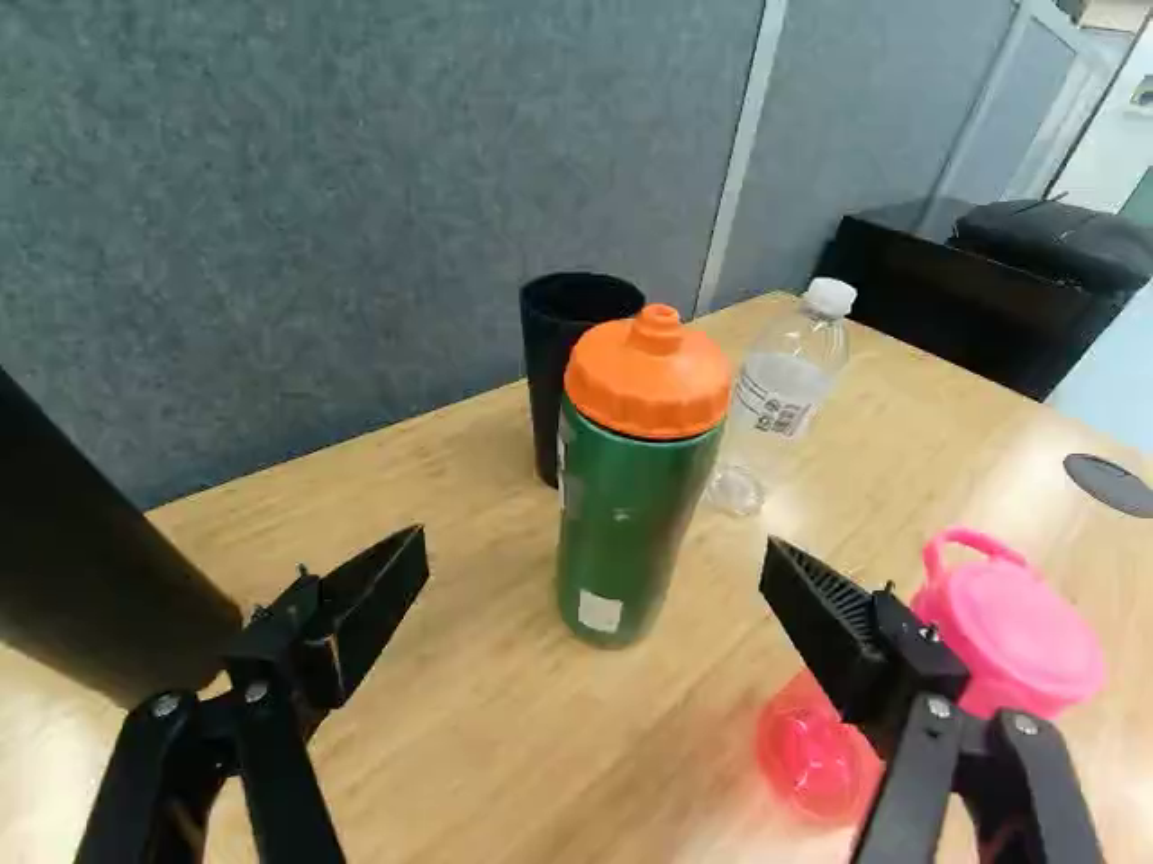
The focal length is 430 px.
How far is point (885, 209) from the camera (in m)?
0.833
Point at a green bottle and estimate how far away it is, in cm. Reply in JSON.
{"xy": [631, 513], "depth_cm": 18.7}
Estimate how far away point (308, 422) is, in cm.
40.9
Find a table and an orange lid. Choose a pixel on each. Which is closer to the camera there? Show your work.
Table: pixel (487, 720), depth ≈ 25.2 cm
Orange lid: pixel (649, 382), depth ≈ 15.7 cm
Comparison: 15.7 < 25.2
Closer: orange lid
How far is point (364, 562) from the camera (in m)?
0.151
